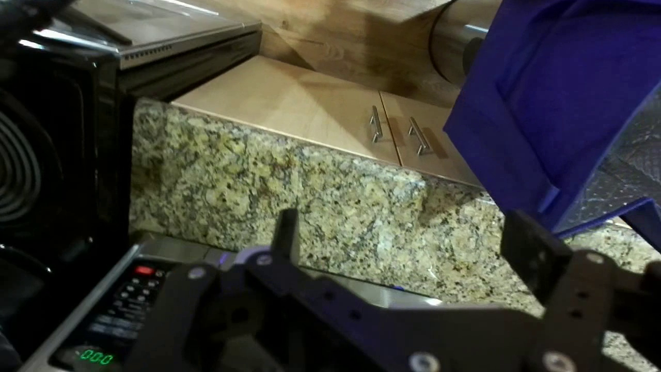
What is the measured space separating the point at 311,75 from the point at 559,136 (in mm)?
841

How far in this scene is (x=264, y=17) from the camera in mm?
1232

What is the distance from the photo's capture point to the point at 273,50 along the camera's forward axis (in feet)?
4.189

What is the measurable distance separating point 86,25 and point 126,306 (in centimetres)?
36.9

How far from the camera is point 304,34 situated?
1.253 metres

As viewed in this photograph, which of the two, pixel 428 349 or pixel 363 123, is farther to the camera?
pixel 363 123

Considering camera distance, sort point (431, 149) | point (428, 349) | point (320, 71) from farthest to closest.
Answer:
point (320, 71) > point (431, 149) > point (428, 349)

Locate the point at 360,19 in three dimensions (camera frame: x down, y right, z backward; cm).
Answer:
(-54.4, 8.9, -122.9)

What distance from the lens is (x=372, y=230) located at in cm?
58.2

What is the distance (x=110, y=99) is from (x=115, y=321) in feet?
0.891

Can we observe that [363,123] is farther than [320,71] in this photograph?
No

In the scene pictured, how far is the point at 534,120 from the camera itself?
1.516 feet

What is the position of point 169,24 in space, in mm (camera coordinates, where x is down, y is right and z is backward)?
(-308, -309, -715)

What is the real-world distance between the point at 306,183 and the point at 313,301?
46.4 cm

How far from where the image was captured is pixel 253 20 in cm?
118.5

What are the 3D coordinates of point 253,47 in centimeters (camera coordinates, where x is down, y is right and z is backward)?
(-43.3, -24.7, -117.7)

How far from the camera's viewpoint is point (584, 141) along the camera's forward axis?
1.219ft

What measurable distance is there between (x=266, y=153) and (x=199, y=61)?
32.5 centimetres

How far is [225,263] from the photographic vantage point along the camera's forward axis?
0.569 meters

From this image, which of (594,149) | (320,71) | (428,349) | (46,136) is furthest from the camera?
(320,71)

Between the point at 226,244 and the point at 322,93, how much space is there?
514mm

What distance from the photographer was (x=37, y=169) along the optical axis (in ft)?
1.589

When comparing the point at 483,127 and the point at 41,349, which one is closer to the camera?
the point at 41,349
